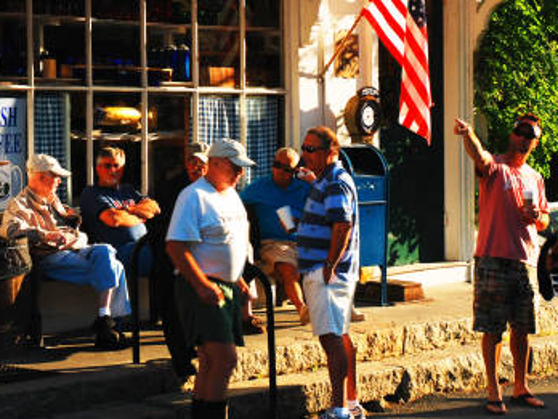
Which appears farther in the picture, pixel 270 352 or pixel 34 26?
pixel 34 26

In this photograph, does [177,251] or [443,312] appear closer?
[177,251]

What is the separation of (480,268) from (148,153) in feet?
14.1

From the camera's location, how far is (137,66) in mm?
19470

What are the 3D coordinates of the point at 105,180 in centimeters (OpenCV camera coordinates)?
(-129, -21, 1782)

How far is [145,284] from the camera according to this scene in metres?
18.9

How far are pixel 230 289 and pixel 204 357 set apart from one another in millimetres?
423

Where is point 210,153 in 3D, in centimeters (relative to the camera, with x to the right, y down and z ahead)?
(-39, -32, 1364)

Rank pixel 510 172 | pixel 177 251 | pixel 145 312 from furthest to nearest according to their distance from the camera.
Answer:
pixel 145 312, pixel 510 172, pixel 177 251

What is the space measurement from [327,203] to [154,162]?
17.8 feet

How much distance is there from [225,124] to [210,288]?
7.66 meters

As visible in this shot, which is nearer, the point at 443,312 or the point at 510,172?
the point at 510,172

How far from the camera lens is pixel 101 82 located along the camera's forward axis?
19.0m

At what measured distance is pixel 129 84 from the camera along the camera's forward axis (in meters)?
19.3

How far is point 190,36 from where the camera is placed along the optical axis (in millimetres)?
20355

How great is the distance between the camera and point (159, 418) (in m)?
14.2

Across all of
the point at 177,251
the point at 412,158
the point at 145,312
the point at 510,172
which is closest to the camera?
the point at 177,251

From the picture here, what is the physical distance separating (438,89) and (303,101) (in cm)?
296

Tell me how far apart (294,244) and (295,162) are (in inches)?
25.0

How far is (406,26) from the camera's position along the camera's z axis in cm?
2146

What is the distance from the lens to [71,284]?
17.8 metres

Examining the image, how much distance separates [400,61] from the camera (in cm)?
2114

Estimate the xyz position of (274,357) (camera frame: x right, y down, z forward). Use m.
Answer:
(-0.03, 0.93, 15.14)
